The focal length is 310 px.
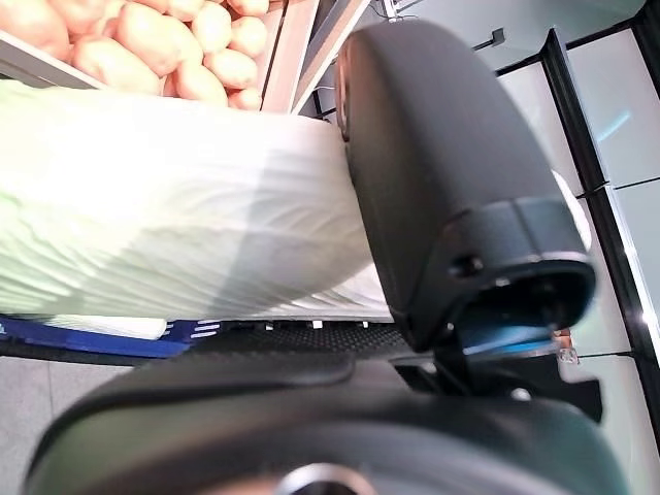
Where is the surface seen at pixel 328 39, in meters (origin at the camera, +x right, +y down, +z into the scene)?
(0.007, -0.358, 0.563)

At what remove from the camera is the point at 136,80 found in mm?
334

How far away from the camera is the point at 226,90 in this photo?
47.1 centimetres

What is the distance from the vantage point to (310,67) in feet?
1.868

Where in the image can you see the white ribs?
(186,207)

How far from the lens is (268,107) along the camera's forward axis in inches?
20.21

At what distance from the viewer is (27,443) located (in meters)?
0.505

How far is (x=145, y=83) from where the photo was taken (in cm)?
35.0

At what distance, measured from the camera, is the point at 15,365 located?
0.526m

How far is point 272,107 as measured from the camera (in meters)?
0.511
